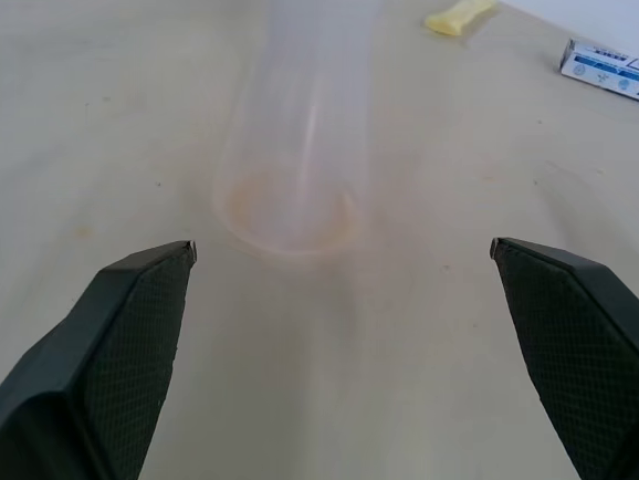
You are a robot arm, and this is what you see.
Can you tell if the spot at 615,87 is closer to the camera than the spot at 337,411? No.
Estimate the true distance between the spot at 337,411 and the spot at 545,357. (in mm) Around 115 mm.
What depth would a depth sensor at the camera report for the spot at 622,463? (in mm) It's about 62 mm away.
